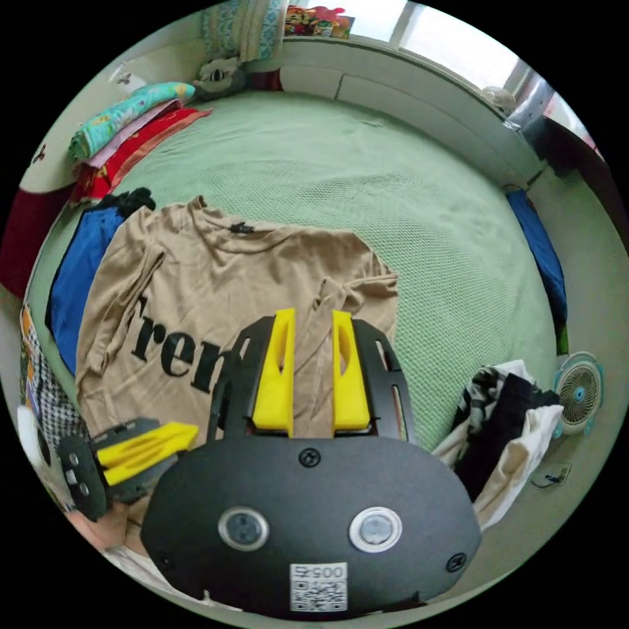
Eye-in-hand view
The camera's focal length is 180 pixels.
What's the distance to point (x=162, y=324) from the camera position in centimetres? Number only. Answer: 19
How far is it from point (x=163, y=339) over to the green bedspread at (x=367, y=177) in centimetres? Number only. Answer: 48
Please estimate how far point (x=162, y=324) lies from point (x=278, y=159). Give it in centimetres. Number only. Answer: 39
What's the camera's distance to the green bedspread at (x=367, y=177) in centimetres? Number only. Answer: 32
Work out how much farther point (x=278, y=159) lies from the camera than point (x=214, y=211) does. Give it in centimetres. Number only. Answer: 7
